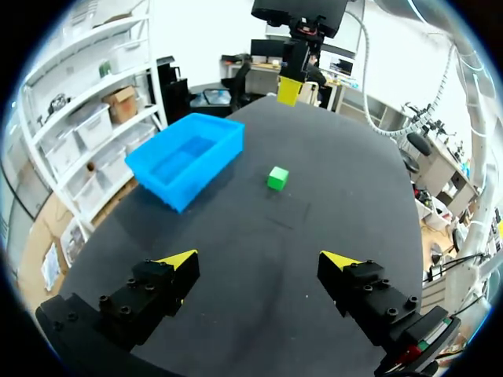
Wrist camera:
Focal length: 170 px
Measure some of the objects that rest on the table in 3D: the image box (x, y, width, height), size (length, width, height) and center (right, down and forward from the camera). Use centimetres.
green cube: [267, 167, 22, 24]; [3.4, 3.1, 2.9]; [5.1, -1.7, 31.9] cm

